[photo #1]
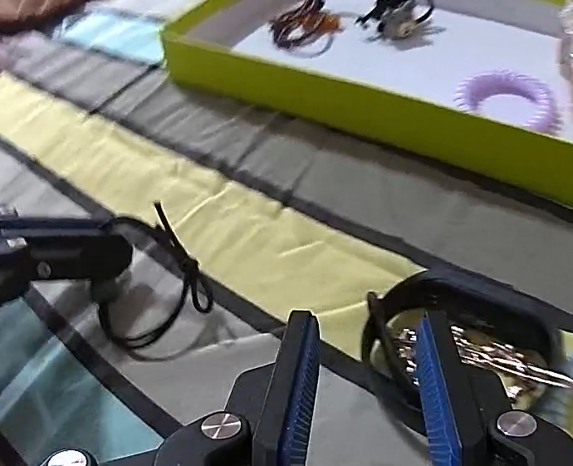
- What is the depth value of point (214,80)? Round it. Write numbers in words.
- twenty-seven centimetres
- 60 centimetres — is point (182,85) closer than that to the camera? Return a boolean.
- true
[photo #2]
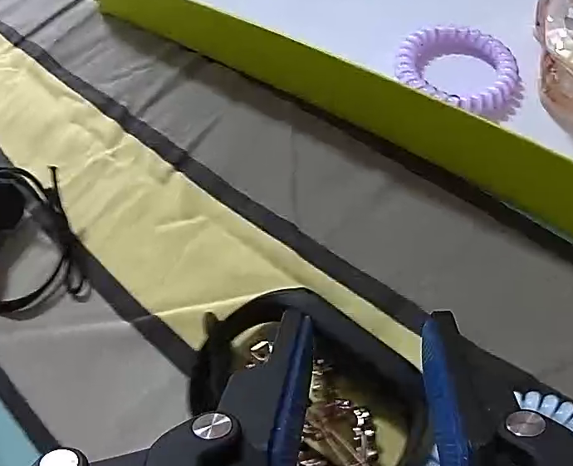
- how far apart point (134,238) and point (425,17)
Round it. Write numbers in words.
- sixteen centimetres
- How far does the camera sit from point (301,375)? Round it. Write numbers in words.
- ten centimetres
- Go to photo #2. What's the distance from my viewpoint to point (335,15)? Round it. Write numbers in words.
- twenty-two centimetres
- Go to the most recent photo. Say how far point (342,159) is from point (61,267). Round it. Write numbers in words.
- eleven centimetres
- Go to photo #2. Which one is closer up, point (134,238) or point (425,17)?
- point (134,238)
